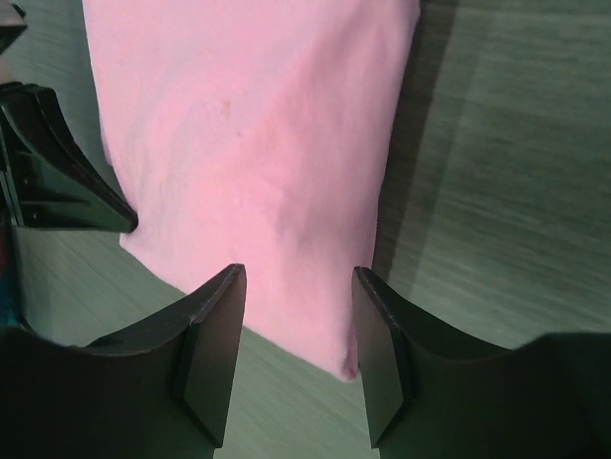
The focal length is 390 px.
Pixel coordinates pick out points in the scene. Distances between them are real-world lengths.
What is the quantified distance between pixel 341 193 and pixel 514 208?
70 mm

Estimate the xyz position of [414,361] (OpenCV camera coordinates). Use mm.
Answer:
(19, 24, 69)

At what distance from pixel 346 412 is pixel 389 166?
0.480 ft

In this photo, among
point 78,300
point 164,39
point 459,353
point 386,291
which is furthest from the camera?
point 78,300

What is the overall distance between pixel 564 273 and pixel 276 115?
13.6cm

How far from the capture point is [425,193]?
0.558 feet

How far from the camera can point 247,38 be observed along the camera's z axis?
0.617 ft

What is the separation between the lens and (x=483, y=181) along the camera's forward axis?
0.15 meters

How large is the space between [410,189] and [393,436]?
0.11 m

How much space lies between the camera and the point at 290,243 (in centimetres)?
19.6

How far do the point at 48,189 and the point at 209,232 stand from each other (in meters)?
0.15

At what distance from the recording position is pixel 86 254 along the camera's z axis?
420 millimetres

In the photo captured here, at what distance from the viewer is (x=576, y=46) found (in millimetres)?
127

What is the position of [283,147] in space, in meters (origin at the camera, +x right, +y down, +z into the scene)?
(-0.010, -0.039, 0.185)

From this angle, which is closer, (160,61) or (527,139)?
(527,139)

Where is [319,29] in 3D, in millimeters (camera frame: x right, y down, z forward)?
(6, -83, 159)

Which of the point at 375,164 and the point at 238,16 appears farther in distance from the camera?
the point at 238,16

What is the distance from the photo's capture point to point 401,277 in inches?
7.35

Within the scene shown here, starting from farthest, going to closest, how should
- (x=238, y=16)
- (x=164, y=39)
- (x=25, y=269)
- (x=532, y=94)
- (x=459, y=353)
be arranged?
(x=25, y=269), (x=164, y=39), (x=238, y=16), (x=532, y=94), (x=459, y=353)

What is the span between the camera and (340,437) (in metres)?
0.24

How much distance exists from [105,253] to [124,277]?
0.04 metres

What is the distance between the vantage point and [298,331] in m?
0.20

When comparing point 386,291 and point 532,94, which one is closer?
point 386,291
